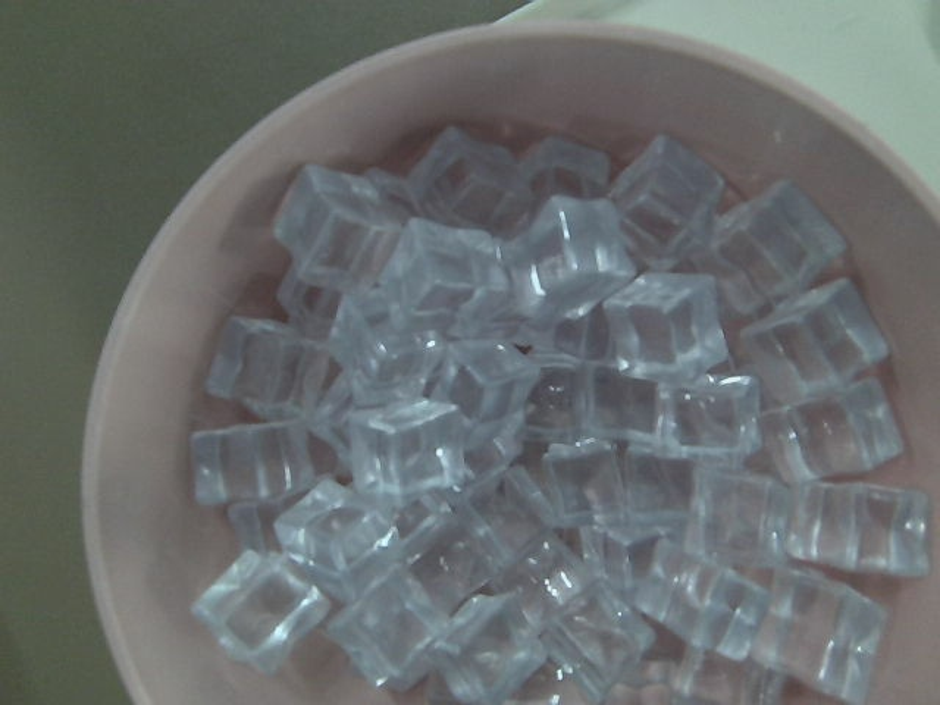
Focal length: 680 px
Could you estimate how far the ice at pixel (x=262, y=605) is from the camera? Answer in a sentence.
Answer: The z-distance from the camera to the ice at pixel (x=262, y=605) is 17.0 cm.
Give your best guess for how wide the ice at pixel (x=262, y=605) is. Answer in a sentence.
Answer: The ice at pixel (x=262, y=605) is approximately 2.6 cm in width.
